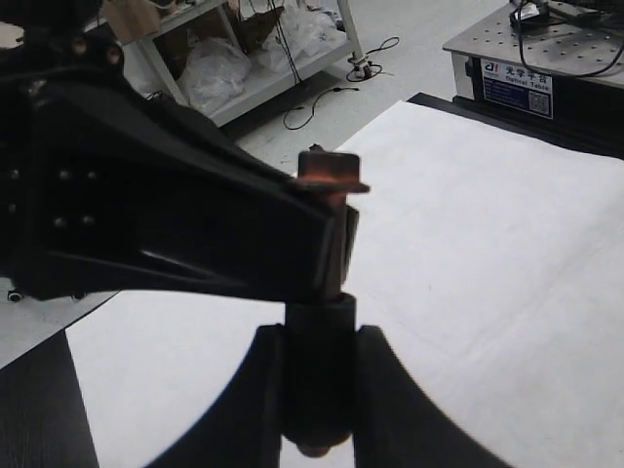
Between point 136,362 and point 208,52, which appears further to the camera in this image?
point 208,52

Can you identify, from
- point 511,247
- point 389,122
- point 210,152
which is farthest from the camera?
point 389,122

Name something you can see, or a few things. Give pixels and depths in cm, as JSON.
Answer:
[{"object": "sleeve", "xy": [318, 385], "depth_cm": 10.5}]

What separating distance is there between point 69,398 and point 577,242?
0.56m

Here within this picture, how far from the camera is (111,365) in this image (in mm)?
548

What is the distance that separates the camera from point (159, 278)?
13.4cm

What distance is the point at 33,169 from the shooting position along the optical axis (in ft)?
0.44

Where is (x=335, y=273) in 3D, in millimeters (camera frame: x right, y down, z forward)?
(4, 14, 111)

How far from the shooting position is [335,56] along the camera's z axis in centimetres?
236.4

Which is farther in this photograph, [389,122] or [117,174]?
[389,122]

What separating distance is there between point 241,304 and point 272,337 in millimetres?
457

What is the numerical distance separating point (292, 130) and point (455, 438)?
2.18m

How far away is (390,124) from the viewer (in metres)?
0.73

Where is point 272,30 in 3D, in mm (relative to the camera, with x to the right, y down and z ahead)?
(-239, -933, 2453)

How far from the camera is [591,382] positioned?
14.49 inches

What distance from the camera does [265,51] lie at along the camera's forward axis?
2429mm

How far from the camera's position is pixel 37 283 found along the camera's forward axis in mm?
143

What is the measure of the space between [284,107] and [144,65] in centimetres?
66.8
